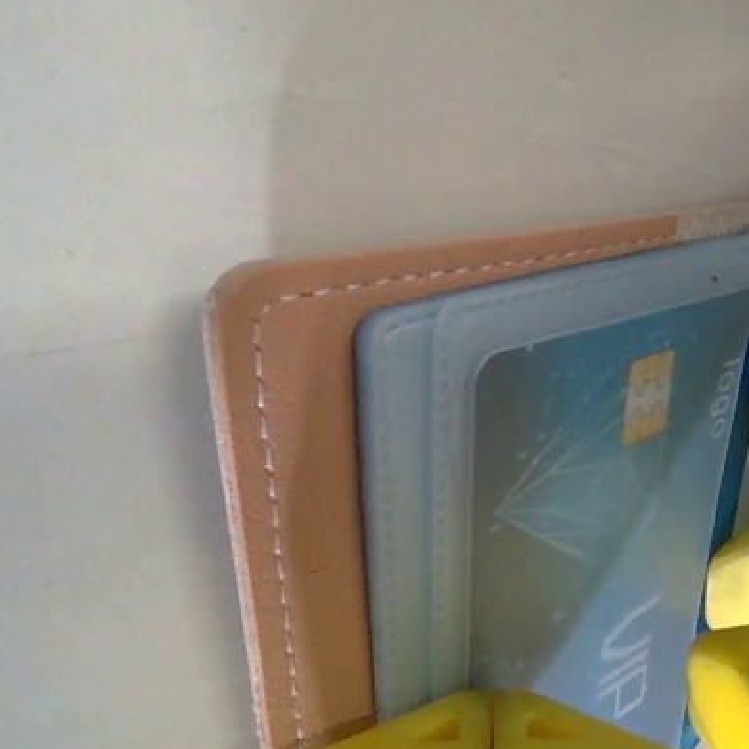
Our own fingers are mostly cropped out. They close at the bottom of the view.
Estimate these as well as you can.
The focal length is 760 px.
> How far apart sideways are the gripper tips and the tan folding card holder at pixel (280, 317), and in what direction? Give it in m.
Left 0.019 meters.
